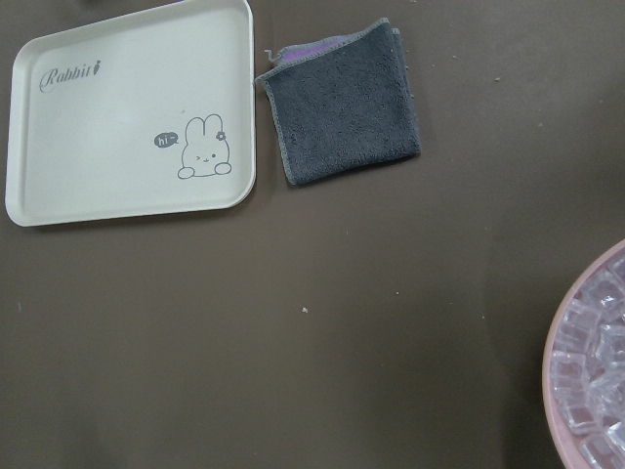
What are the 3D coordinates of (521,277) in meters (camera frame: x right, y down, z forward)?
(0.164, 0.034, 0.355)

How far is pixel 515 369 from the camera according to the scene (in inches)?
13.74

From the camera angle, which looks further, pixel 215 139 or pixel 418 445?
pixel 215 139

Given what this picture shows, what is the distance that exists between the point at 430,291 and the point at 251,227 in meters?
0.173

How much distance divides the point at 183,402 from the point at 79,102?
0.346 meters

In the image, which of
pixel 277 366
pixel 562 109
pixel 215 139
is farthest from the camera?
pixel 215 139

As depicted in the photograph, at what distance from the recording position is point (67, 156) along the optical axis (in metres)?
0.502

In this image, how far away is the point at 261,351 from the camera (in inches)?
16.18

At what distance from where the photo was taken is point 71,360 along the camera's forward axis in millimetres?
471

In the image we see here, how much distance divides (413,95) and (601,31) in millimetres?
151

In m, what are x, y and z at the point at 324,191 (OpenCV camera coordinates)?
(0.010, -0.037, 0.410)

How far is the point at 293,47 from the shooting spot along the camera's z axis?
0.425 meters

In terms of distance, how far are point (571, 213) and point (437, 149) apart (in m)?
0.116

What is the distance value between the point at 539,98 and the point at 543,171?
0.061m

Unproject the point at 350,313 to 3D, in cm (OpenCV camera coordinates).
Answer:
(3.2, 6.9, 39.1)

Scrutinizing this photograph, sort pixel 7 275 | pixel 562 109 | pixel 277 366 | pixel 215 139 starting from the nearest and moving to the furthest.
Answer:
pixel 562 109, pixel 277 366, pixel 215 139, pixel 7 275

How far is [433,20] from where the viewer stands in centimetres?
39.7

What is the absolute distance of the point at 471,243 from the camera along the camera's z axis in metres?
0.369

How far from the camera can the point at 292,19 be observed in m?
0.438

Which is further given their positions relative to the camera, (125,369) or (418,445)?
(125,369)

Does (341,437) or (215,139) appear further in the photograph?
(215,139)

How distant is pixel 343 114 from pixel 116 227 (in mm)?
263

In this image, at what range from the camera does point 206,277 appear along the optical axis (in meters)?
0.436
